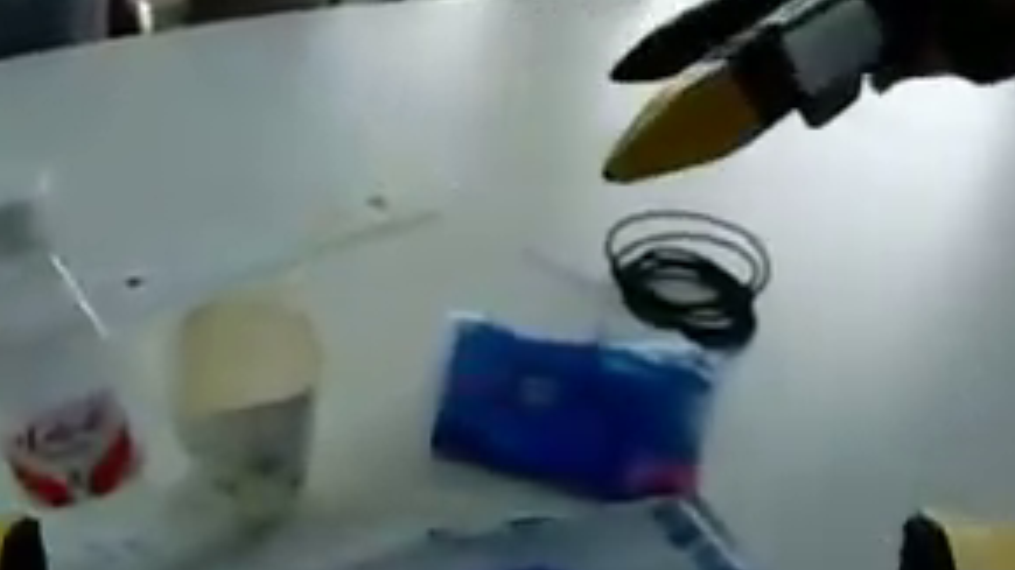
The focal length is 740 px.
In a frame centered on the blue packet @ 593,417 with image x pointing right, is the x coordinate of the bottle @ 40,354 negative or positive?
negative
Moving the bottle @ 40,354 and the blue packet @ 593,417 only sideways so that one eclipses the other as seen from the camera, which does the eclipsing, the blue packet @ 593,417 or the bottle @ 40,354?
the bottle
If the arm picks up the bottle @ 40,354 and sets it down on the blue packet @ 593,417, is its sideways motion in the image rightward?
yes
